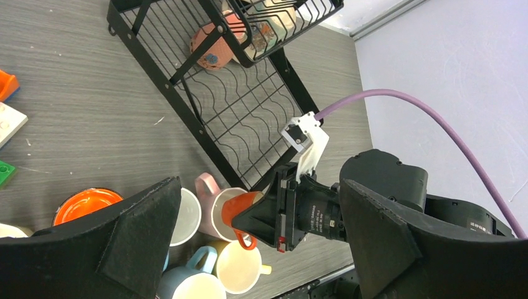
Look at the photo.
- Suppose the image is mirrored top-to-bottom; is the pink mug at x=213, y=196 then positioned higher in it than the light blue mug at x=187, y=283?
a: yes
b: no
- b
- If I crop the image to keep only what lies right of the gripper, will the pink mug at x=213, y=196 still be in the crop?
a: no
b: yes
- a
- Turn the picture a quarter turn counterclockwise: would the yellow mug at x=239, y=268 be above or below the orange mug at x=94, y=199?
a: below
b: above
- b
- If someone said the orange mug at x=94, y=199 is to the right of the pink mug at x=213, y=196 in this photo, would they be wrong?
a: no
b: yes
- b
